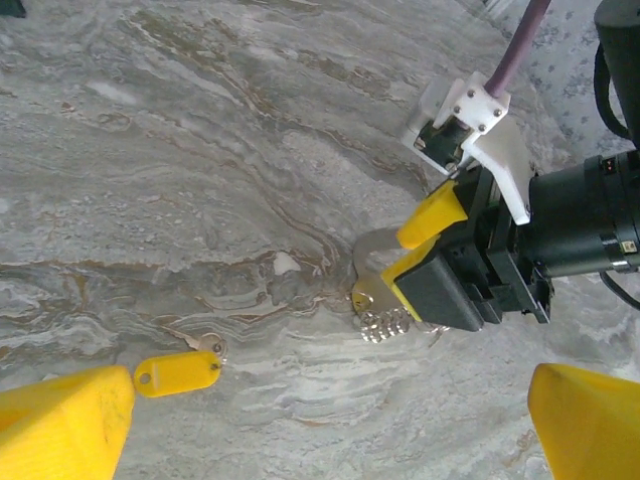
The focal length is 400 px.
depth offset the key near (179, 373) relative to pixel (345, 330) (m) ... -0.070
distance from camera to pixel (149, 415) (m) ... 0.220
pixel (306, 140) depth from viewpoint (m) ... 0.364
